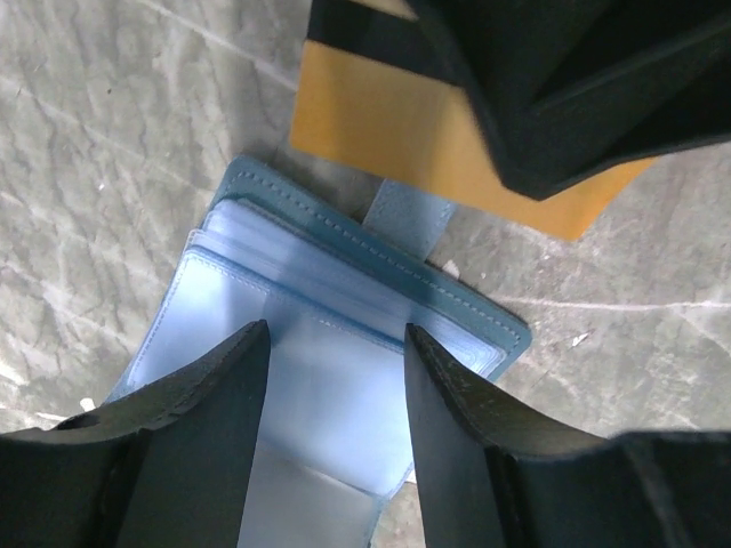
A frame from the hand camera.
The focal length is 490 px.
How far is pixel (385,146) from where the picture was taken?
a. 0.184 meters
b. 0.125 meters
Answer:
b
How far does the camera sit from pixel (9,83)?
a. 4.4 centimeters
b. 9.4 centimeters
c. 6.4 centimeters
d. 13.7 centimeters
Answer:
d
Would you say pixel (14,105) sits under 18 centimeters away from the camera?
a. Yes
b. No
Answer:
a
